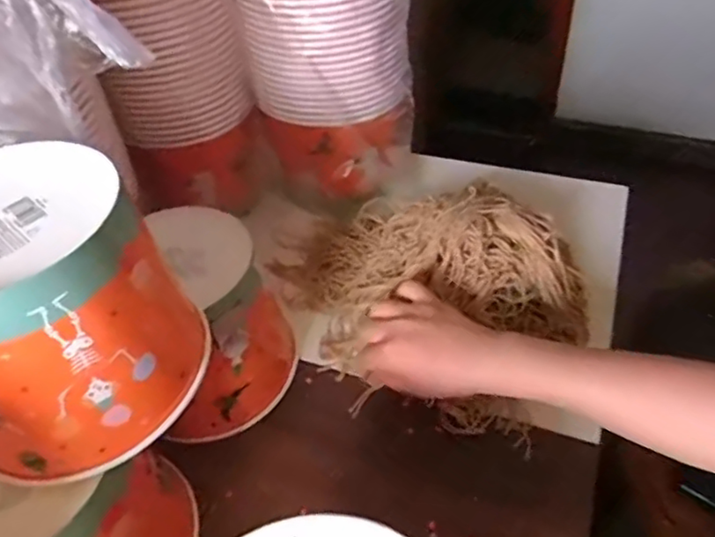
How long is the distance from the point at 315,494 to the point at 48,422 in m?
0.22

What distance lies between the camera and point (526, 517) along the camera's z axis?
455mm

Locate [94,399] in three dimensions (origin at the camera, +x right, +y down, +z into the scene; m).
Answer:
(-0.142, 0.070, 0.333)

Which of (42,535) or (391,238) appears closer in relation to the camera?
(42,535)

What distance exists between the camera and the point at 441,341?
1.529ft

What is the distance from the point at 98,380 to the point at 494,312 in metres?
0.34

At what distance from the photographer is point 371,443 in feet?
1.67

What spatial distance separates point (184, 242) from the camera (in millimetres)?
501

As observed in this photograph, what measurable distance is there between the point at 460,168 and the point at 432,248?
23.6 centimetres

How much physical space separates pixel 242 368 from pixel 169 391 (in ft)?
0.42

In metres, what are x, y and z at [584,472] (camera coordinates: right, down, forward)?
(0.173, 0.155, 0.477)

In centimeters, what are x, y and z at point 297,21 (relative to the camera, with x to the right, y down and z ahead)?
(-5.3, -22.0, 53.6)

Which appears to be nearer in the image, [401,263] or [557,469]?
[557,469]

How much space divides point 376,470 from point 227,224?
0.23m

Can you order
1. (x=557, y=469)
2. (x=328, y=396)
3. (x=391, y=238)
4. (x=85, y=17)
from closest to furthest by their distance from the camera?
(x=85, y=17) < (x=557, y=469) < (x=328, y=396) < (x=391, y=238)

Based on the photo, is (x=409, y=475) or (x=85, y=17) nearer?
(x=85, y=17)

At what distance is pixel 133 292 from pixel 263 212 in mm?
346

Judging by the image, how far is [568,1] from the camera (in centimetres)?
193.4

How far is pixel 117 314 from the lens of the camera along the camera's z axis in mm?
323

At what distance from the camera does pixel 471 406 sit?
52.0 cm

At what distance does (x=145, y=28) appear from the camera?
53.0 centimetres

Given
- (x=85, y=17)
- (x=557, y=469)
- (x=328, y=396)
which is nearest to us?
(x=85, y=17)

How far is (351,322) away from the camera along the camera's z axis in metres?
0.59
